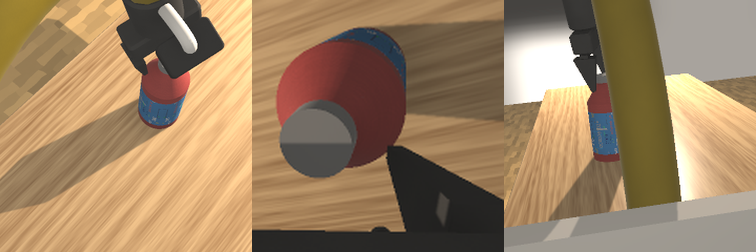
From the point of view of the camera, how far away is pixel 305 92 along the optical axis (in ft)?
0.480

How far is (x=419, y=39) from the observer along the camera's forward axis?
0.874 feet

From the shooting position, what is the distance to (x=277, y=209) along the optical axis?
1.089 feet

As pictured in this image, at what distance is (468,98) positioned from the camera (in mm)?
280

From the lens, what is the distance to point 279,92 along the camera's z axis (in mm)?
169
